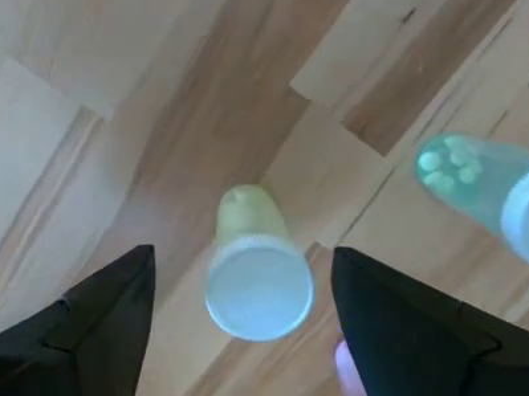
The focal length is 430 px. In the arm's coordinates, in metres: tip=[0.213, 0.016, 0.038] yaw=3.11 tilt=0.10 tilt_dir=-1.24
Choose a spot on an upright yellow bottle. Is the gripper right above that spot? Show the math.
Upright yellow bottle: at (257, 281)
Spot straight below the gripper: (252, 267)
Offset right in the picture ≈ 0.000 m
Offset up in the picture ≈ 0.001 m
Picture right, in the arm's axes = (cos(yaw), sin(yaw)) = (cos(3.11), sin(3.11)) = (-1.000, 0.032)
Picture up, in the arm's axes = (-sin(yaw), cos(yaw)) = (-0.032, -1.000)
Move = offset right * picture right + offset up * picture up = 0.000 * (-1.000, 0.032) + 0.001 * (-0.032, -1.000) = (0.000, -0.001) m
New position = tip + move = (0.213, 0.016) + (0.000, -0.001) = (0.213, 0.015) m
Distance to move = sqrt(0.000^2 + (-0.001)^2) = 0.001 m
Lined up (within 0.02 m)? 0.001 < 0.02, so yes
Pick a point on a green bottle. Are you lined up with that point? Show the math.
Green bottle: at (525, 200)
Spot straight below the gripper: (252, 267)
Offset right in the picture ≈ 0.062 m
Offset up in the picture ≈ 0.020 m
Picture right, in the arm's axes = (cos(yaw), sin(yaw)) = (cos(3.11), sin(3.11)) = (-1.000, 0.032)
Picture up, in the arm's axes = (-sin(yaw), cos(yaw)) = (-0.032, -1.000)
Move = offset right * picture right + offset up * picture up = 0.062 * (-1.000, 0.032) + 0.020 * (-0.032, -1.000) = (-0.063, -0.018) m
New position = tip + move = (0.213, 0.016) + (-0.063, -0.018) = (0.150, -0.002) m
Distance to move = sqrt((-0.063)^2 + (-0.018)^2) = 0.066 m
Lined up (within 0.02 m)? 0.066 >= 0.02, so no
